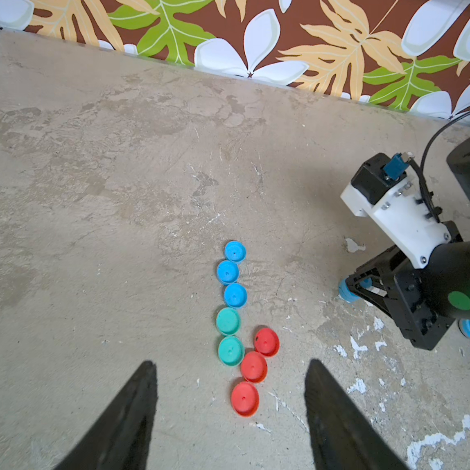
| the small round blue plastic cap at (236, 294) depth (from camera) | 30.7 centimetres |
